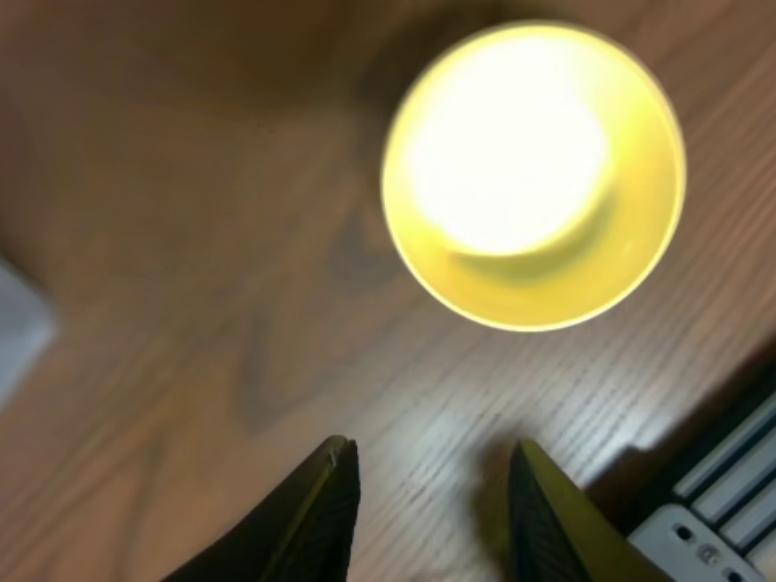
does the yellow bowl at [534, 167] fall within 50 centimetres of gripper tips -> Yes.
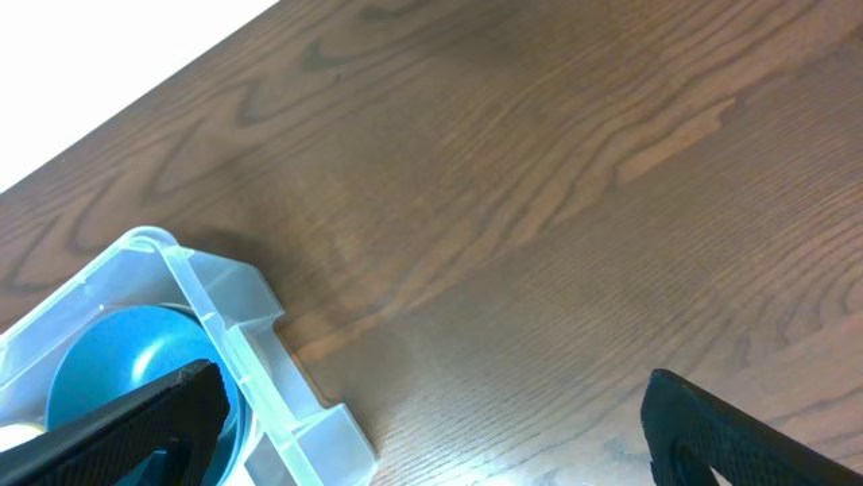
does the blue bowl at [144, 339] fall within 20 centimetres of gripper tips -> No.
